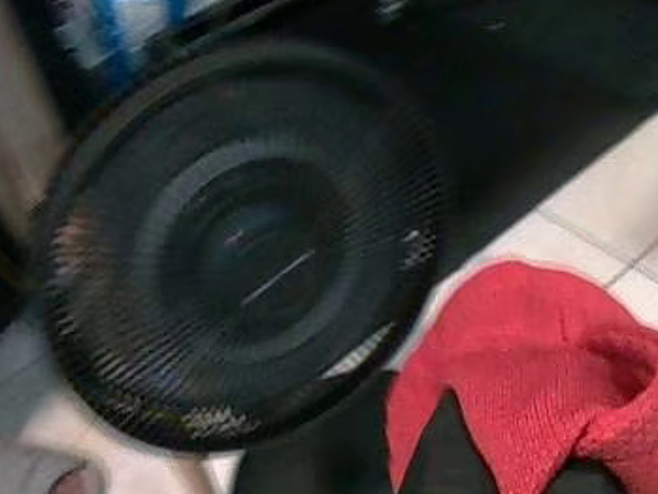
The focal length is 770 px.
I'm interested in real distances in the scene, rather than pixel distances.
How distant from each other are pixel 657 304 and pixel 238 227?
2.285ft

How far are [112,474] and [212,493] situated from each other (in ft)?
0.859

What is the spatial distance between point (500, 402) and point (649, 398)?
0.047ft

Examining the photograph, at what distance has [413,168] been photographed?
0.649 meters

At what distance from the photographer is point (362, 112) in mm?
618

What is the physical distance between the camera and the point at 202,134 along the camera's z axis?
0.595 meters

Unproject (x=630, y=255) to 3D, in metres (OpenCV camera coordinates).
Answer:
(0.460, 0.012, 1.129)

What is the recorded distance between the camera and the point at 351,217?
2.205ft

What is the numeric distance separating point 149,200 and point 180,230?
31mm

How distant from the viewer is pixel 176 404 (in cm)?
65.3

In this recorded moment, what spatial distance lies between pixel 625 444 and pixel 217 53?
528mm

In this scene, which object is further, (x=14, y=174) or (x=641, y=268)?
(x=641, y=268)

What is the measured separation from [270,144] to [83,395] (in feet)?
0.782

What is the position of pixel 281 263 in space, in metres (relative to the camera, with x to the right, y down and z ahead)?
(-0.038, 0.015, 0.659)

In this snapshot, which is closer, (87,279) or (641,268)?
(87,279)

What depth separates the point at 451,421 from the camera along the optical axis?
7.5 cm

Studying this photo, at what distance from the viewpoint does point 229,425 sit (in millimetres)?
674

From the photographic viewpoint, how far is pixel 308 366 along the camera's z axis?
697mm

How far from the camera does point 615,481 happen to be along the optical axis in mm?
71

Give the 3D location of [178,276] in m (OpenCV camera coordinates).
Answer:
(-0.116, 0.025, 0.629)
